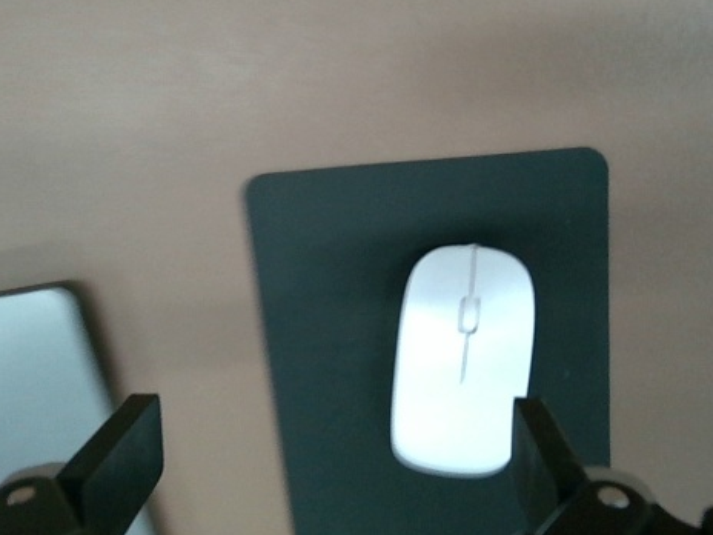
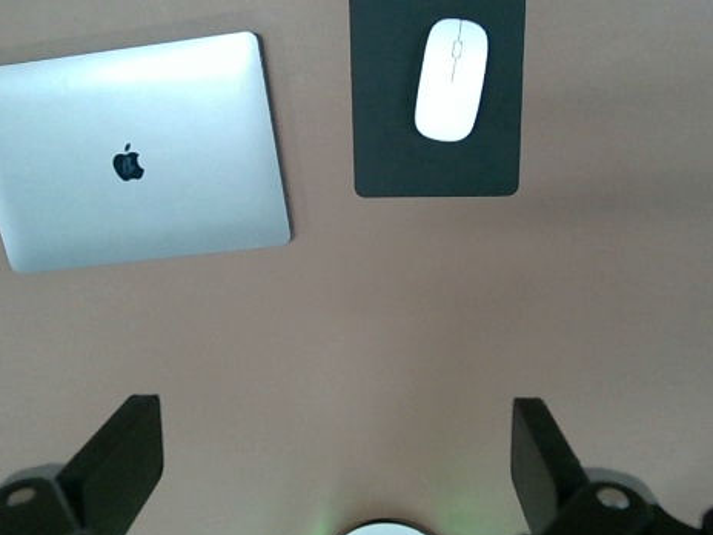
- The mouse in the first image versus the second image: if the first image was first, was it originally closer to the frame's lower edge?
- yes
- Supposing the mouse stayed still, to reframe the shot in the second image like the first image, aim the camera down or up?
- up
